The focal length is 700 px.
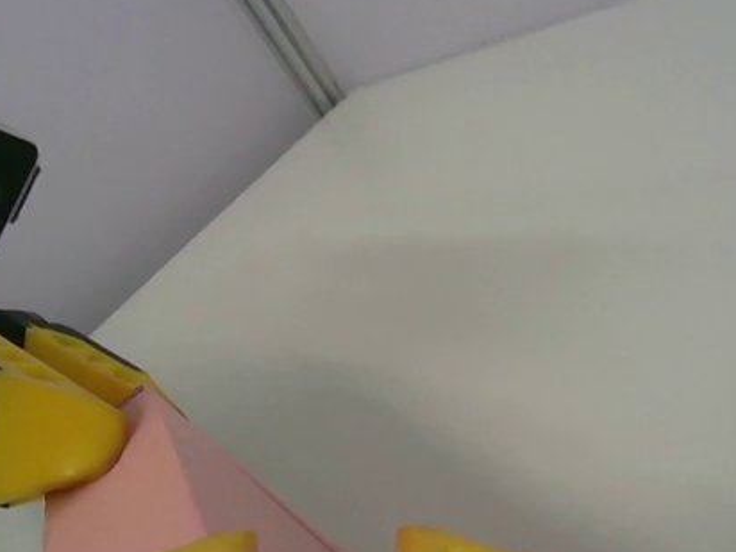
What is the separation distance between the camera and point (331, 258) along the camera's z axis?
46.3 centimetres

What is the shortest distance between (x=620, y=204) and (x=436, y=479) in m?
0.159

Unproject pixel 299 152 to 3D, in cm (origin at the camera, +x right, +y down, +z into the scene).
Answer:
(-7.3, -12.8, 73.2)

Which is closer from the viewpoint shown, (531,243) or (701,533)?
(701,533)

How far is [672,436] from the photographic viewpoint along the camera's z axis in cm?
21.1

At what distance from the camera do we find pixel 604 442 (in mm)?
223

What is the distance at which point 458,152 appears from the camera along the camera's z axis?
484mm

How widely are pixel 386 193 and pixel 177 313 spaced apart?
0.628 feet

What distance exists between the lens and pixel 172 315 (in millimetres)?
551

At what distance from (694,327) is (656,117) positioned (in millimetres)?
170

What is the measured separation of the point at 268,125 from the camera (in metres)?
0.824

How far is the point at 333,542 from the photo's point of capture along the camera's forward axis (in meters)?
0.250

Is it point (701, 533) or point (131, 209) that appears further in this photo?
point (131, 209)

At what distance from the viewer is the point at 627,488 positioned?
205mm

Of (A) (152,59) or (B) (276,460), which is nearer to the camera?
(B) (276,460)

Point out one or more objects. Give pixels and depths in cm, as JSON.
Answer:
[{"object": "box", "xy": [134, 499], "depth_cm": 15.1}]

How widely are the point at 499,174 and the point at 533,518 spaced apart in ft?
0.823

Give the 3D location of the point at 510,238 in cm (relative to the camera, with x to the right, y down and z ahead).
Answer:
(7.1, -1.9, 35.6)
